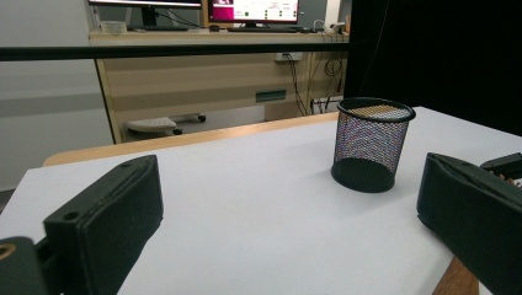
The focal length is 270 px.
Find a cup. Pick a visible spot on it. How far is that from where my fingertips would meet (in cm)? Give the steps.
Where the fingertips would meet: at (284, 165), depth: about 11.4 cm
Cup: at (374, 119), depth: about 29.2 cm
Forward = object depth - fingertip depth = 29.2 - 11.4 = 17.8 cm
Right of the fingertips: about 11.5 cm
Down from the fingertips: about -3.8 cm
Distance = sqrt(forward^2 + right^2 + down^2) = sqrt(17.8^2 + 11.5^2 + (-3.8)^2) = 21.5 cm
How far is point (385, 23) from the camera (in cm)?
132.3
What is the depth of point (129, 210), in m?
0.07
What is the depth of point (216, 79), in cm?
145.3
